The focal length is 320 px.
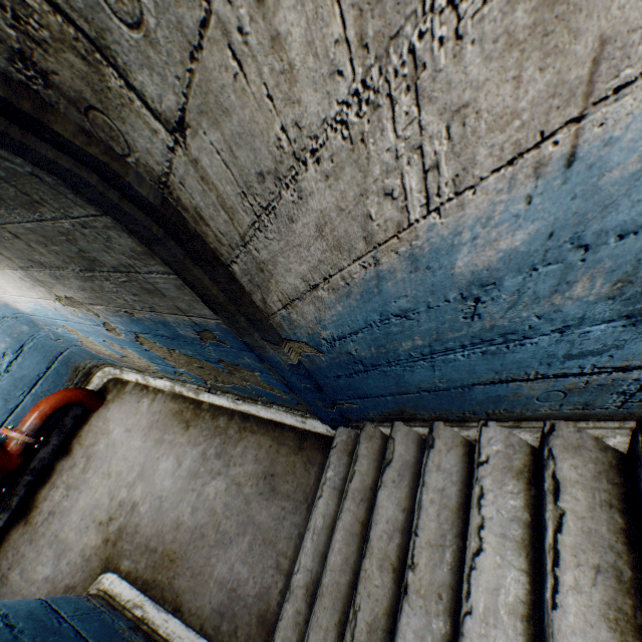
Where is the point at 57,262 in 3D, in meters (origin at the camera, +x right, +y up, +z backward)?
(-1.41, 0.31, -1.71)

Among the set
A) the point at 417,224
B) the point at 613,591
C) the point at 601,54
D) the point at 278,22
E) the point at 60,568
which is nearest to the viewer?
the point at 601,54

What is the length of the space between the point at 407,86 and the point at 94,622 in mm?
3239

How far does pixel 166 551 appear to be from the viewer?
2650mm

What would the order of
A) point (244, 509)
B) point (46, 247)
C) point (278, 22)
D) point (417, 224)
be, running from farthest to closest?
point (244, 509)
point (46, 247)
point (417, 224)
point (278, 22)

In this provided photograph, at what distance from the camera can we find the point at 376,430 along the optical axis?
227 cm

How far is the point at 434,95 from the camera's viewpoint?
53 cm

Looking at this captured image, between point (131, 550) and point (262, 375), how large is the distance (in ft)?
6.75

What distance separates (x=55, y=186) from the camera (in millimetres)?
1037

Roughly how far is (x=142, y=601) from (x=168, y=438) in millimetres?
1276

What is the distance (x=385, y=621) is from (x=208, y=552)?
160 centimetres

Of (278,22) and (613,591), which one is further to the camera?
(613,591)

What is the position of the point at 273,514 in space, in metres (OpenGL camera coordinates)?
(-0.38, -1.53, -2.54)

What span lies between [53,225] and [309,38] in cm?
137

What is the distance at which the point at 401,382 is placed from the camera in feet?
5.10

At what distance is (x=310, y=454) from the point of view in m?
2.72

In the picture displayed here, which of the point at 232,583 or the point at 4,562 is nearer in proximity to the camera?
the point at 232,583

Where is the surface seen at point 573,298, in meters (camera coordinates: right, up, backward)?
(0.62, 0.06, -0.79)

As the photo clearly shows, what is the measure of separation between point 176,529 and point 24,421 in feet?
6.66

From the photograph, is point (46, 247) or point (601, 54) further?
point (46, 247)

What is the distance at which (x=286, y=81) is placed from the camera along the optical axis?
59 centimetres

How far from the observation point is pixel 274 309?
1354mm

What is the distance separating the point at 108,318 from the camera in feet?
7.54
